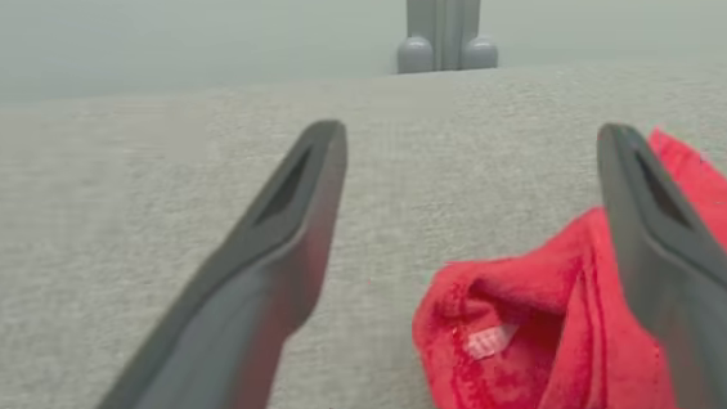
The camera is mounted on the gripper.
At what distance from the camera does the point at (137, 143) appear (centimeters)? 30.6 cm
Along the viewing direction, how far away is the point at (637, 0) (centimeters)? 63.7 cm
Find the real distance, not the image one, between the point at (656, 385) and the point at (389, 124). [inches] 7.5 in
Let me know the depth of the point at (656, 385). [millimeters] 152 mm
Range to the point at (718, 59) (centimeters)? 37.0 cm
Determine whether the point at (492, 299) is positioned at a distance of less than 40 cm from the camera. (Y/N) Y
